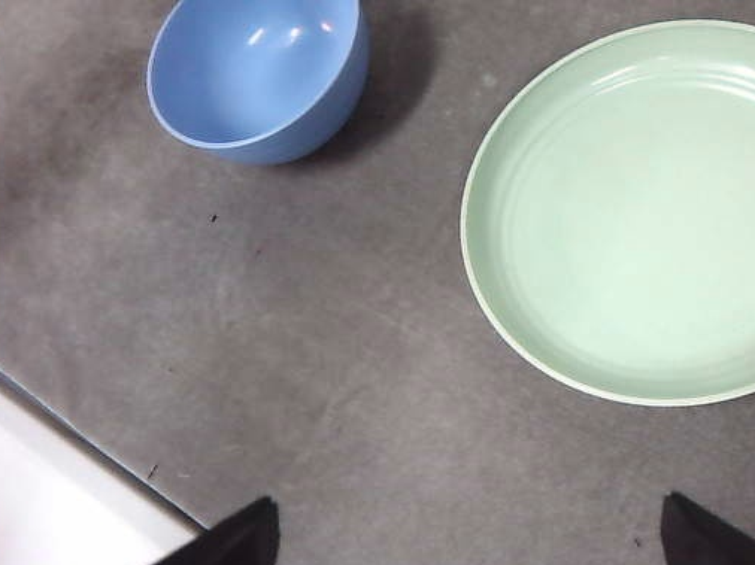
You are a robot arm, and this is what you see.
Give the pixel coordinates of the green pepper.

I don't see the green pepper anywhere in the frame.

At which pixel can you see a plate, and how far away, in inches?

(682, 209), 13.4 inches

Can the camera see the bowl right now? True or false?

true

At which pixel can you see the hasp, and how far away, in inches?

I'd need a view that shows the hasp, and this one doesn't.

